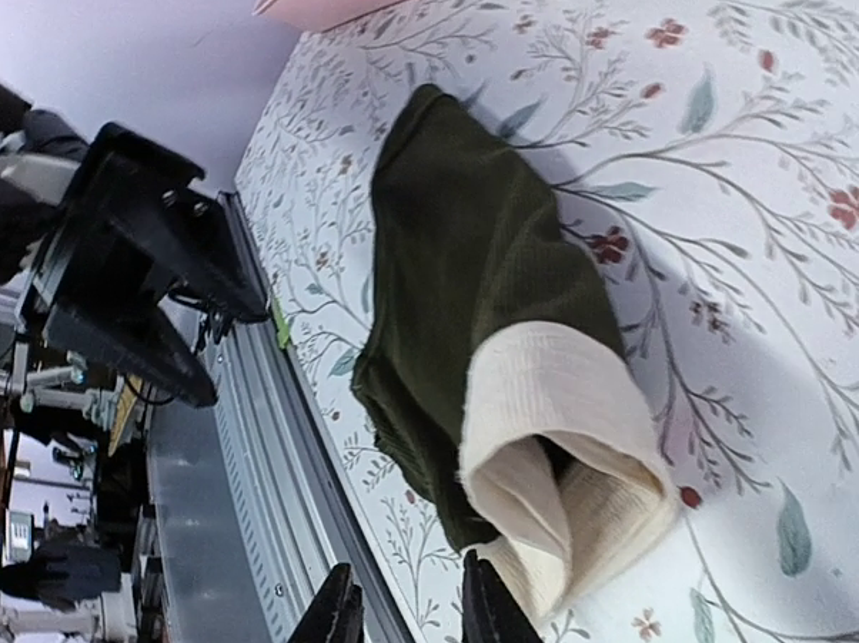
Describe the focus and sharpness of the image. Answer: Somewhat soft, blurry at left
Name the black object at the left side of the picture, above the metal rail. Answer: A robot gripper
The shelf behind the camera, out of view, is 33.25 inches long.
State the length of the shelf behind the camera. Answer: The shelf behind the camera is 33.25 inches long.
How far the fingers are from the curled waistband at 560,421? Answer: Approximately 4.7 cm.
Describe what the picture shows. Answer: A dark green piece of fabric with a cream band lies crumpled on a white floral-patterned surface, with black robot gripper parts at the left and bottom edges.
